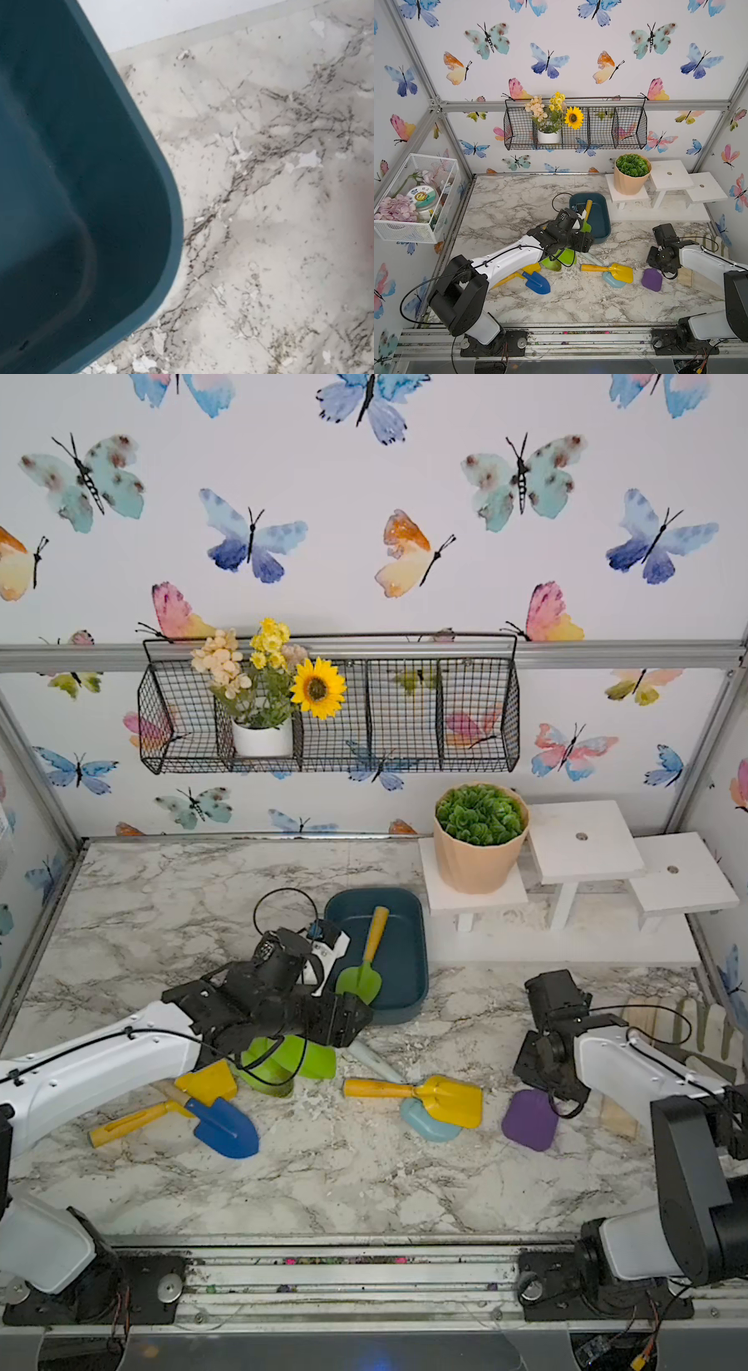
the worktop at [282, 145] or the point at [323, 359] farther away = worktop at [282, 145]
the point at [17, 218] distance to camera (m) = 0.227
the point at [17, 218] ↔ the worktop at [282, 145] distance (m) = 0.190
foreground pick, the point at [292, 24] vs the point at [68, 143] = point at [68, 143]
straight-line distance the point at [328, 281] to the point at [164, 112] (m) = 0.142
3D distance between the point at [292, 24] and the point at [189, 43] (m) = 0.103
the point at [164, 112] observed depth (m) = 0.308
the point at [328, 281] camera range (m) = 0.328
